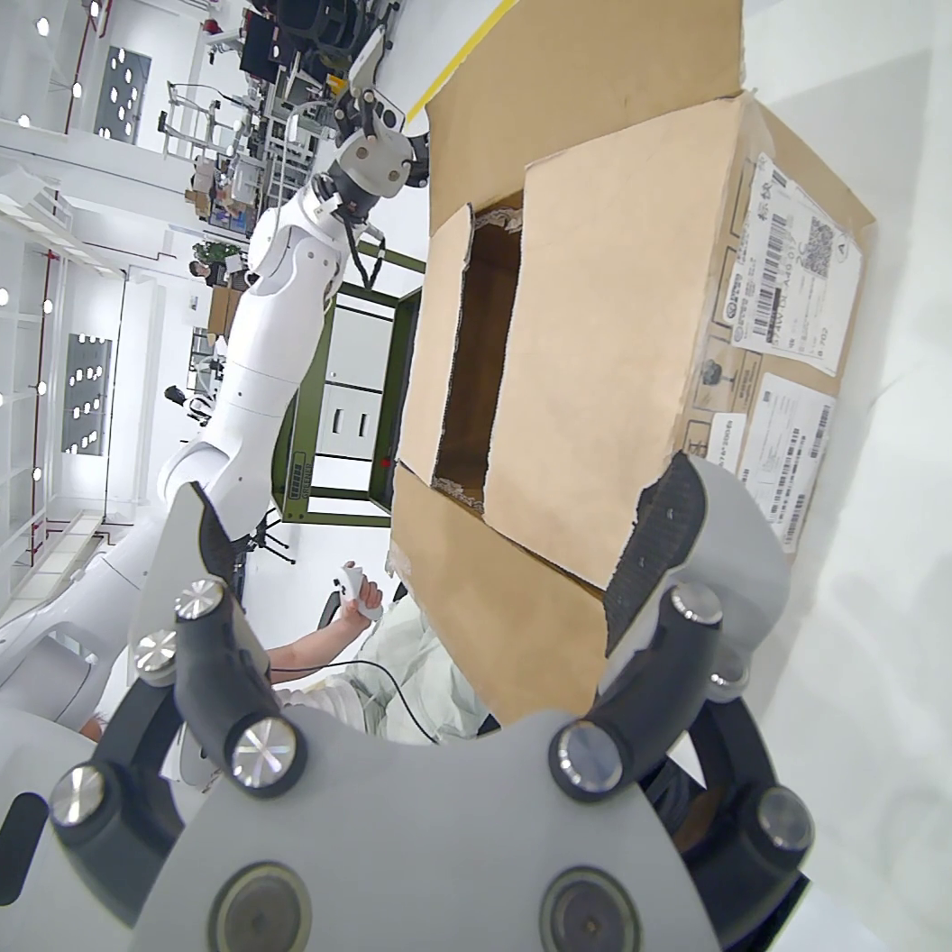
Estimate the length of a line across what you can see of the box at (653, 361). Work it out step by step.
Real span ≈ 33.2 cm
Edge pixels: (415, 341), (838, 377)
Span in pixels = √((838 - 415)² + (377 - 341)²) = 425 px
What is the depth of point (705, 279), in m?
0.18
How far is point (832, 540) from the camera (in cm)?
25.6
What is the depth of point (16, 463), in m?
5.70
